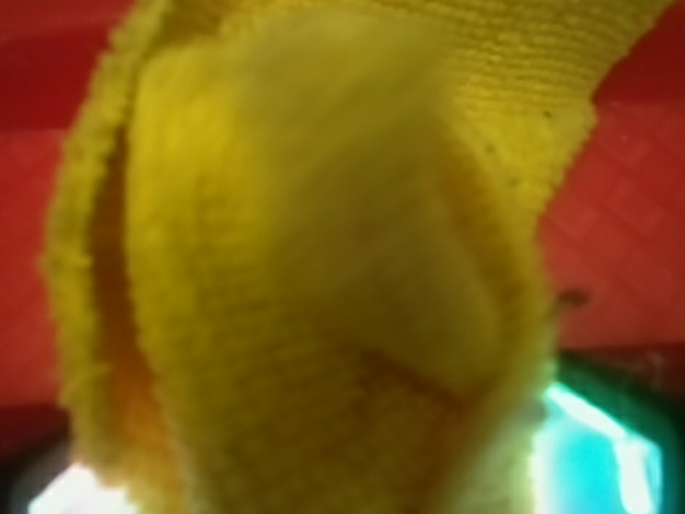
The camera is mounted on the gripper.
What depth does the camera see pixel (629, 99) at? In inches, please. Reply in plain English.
Pixel (629, 99) lies at roughly 2.8 inches from the camera.
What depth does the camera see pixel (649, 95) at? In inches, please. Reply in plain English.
Pixel (649, 95) lies at roughly 2.8 inches from the camera.
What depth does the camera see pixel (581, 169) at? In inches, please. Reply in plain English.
Pixel (581, 169) lies at roughly 2.7 inches from the camera.
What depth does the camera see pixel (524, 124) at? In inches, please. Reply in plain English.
Pixel (524, 124) lies at roughly 2.7 inches from the camera.
